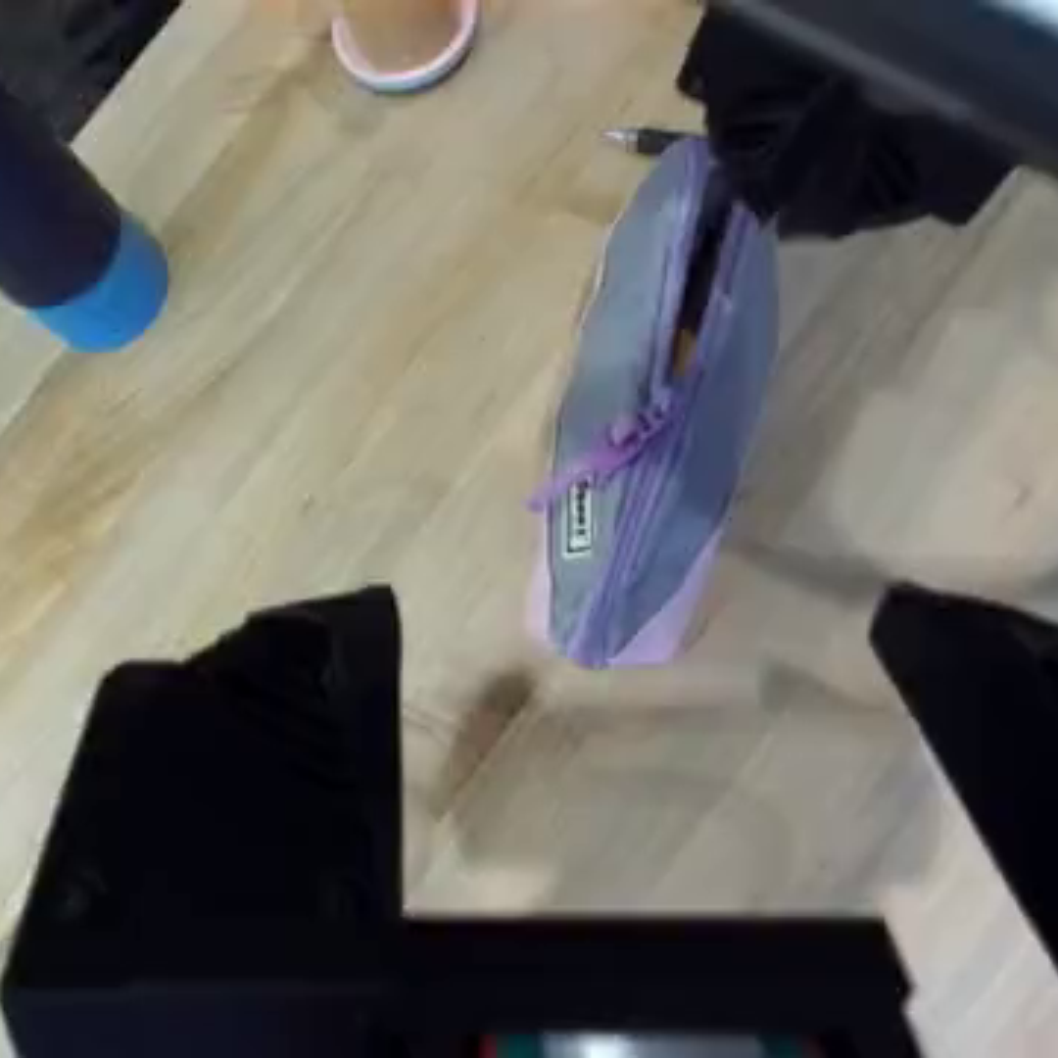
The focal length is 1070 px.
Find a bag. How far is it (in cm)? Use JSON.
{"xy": [659, 409], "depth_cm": 40.7}
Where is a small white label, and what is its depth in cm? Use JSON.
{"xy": [574, 548], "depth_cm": 43.8}
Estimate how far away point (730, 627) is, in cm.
47.8
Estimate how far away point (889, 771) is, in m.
0.450
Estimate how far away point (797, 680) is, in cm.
46.6
